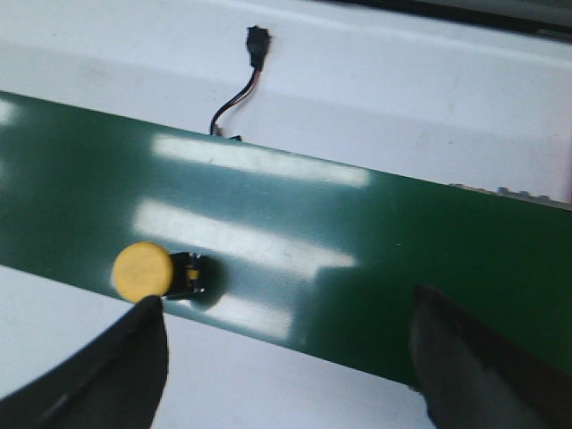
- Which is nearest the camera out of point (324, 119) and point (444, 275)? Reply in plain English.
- Checking point (324, 119) against point (444, 275), the one with less depth is point (444, 275).
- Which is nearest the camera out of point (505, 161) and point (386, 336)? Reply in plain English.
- Checking point (505, 161) against point (386, 336), the one with less depth is point (386, 336).
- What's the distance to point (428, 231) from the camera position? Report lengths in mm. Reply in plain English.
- The picture puts point (428, 231) at a depth of 321 mm.
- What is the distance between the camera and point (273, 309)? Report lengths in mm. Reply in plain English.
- Along the camera's viewing axis, point (273, 309) is 327 mm out.
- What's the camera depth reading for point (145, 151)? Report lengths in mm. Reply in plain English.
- As far as I can tell, point (145, 151) is 361 mm from the camera.
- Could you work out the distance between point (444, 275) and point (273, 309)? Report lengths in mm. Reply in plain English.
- In the real scene, point (444, 275) and point (273, 309) are separated by 126 mm, point to point.
